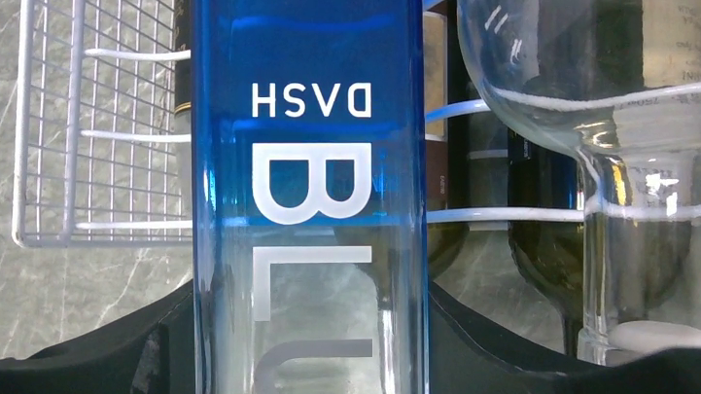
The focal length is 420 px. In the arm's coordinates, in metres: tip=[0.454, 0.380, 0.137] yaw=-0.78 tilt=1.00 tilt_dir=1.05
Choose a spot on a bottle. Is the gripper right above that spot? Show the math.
Bottle: pixel (306, 59)
Going straight down, the gripper lands at: (400, 269)
Gap right in the picture ≈ 0.019 m, after correcting for the viewing angle (in raw pixels, the point is left of the landing spot)
Gap up in the picture ≈ 0.054 m
Picture right, in the arm's axes = (cos(yaw), sin(yaw)) = (cos(-0.78), sin(-0.78)) = (0.711, -0.703)
Picture up, in the arm's axes = (-sin(yaw), cos(yaw)) = (0.703, 0.711)
Move = gap right * picture right + gap up * picture up = 0.019 * (0.711, -0.703) + 0.054 * (0.703, 0.711) = (0.051, 0.025) m
New position = tip + move = (0.454, 0.380) + (0.051, 0.025) = (0.505, 0.405) m
Length of the move = sqrt(0.051^2 + 0.025^2) = 0.057 m
Lined up (within 0.02 m)? 0.057 >= 0.02, so no
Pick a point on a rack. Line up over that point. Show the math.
Rack: pixel (97, 198)
Going straight down, the gripper lands at: (400, 269)
Gap right in the picture ≈ -0.264 m
Gap up in the picture ≈ 0.059 m
Picture right, in the arm's axes = (cos(yaw), sin(yaw)) = (cos(-0.78), sin(-0.78)) = (0.711, -0.703)
Picture up, in the arm's axes = (-sin(yaw), cos(yaw)) = (0.703, 0.711)
Move = gap right * picture right + gap up * picture up = -0.264 * (0.711, -0.703) + 0.059 * (0.703, 0.711) = (-0.146, 0.228) m
New position = tip + move = (0.454, 0.380) + (-0.146, 0.228) = (0.308, 0.608) m
Length of the move = sqrt((-0.146)^2 + 0.228^2) = 0.271 m
Lined up to begin with (within 0.02 m)? 0.271 >= 0.02, so no
